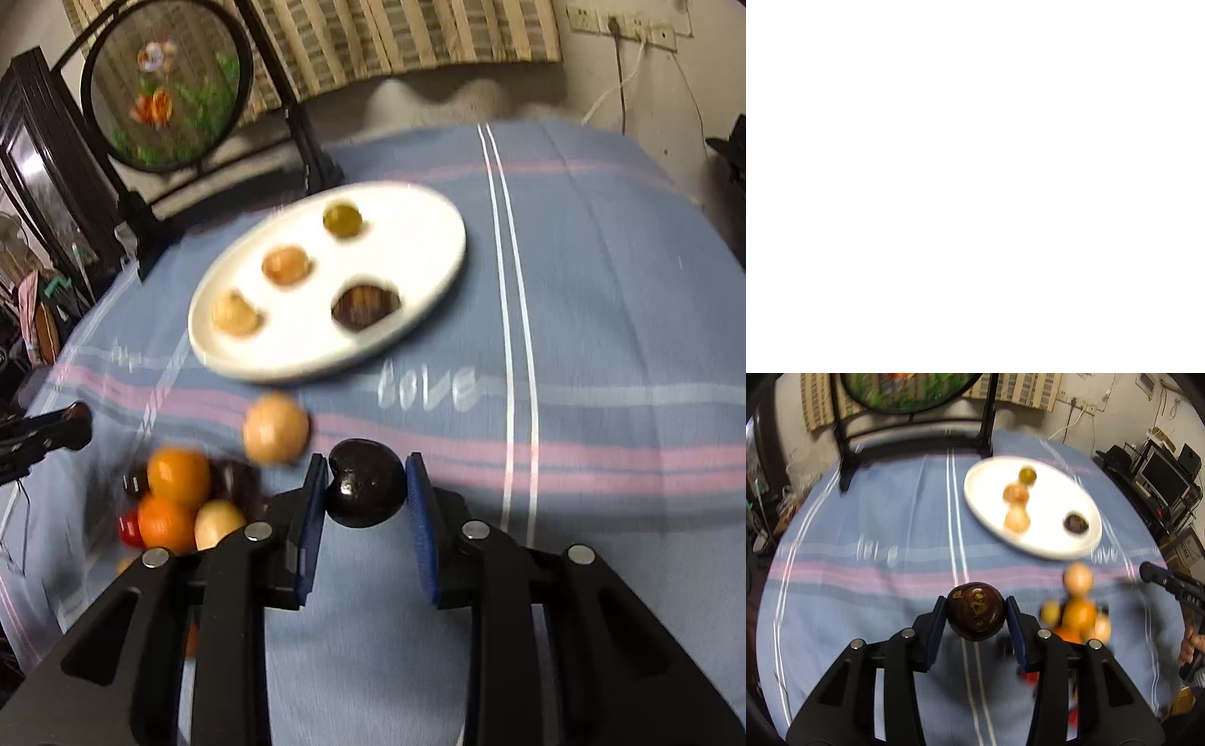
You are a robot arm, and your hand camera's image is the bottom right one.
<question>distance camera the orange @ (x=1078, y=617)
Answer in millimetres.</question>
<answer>147 mm</answer>
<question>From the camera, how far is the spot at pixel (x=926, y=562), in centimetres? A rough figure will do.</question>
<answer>22 cm</answer>
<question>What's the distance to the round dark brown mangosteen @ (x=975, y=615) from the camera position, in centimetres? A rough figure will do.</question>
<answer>11 cm</answer>
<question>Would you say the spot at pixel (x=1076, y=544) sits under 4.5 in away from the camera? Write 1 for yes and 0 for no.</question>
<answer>0</answer>
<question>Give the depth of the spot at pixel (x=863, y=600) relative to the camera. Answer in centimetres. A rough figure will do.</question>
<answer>18 cm</answer>
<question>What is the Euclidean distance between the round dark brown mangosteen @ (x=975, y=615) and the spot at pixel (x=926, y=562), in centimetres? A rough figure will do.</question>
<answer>13 cm</answer>
